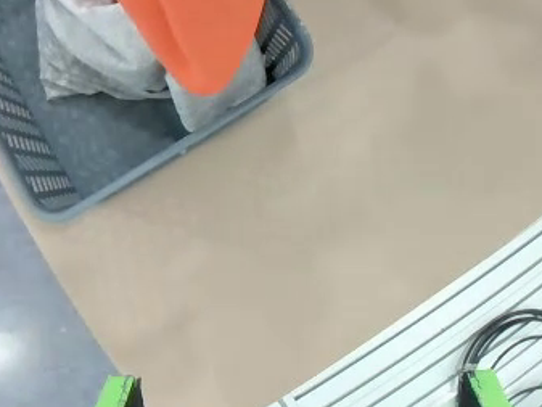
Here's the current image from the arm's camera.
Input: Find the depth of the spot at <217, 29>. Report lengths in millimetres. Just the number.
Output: 294
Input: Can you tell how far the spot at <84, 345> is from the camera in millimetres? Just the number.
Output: 1342
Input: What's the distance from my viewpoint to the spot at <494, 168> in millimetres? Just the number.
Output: 531
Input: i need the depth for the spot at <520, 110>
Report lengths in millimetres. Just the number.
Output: 534
